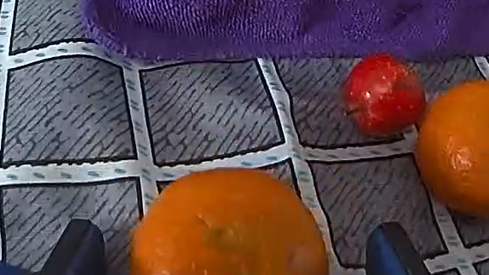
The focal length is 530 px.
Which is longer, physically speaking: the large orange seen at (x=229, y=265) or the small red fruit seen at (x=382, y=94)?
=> large orange
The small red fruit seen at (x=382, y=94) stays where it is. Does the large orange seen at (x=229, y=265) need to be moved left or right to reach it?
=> right
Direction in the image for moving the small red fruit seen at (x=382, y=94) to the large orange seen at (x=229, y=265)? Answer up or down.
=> down
